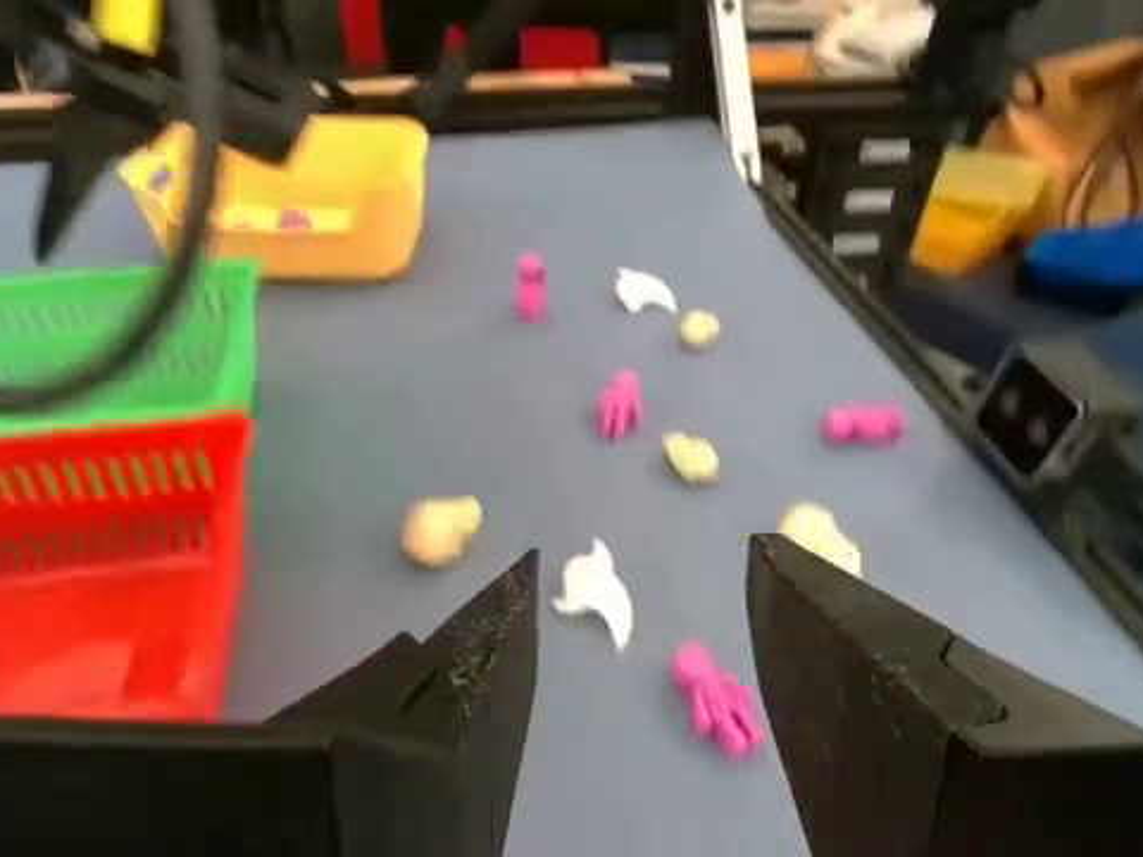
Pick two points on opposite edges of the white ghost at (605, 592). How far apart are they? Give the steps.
Physical size ≈ 2.7 cm
Edge pixels: (566, 568), (632, 609)
Size in the image = √((632 − 566)² + (609 − 568)²) = 78 px
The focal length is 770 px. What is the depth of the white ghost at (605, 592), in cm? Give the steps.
Depth = focal length × physical size / size in the image = 770 × 2.7 / 78 = 26.7 cm
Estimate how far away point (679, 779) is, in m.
0.222
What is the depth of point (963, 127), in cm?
67.6
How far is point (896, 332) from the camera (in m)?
0.404
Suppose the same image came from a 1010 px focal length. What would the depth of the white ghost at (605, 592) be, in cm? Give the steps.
Depth = focal length × physical size / size in the image = 1010 × 2.7 / 78 = 35.0 cm
